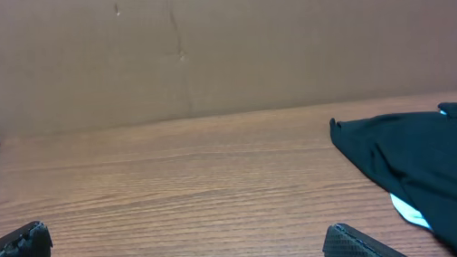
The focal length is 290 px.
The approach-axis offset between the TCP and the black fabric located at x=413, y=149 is 26.6 centimeters.
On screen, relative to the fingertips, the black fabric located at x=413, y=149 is higher.
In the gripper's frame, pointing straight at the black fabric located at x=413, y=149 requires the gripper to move down.
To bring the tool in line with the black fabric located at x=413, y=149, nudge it right.
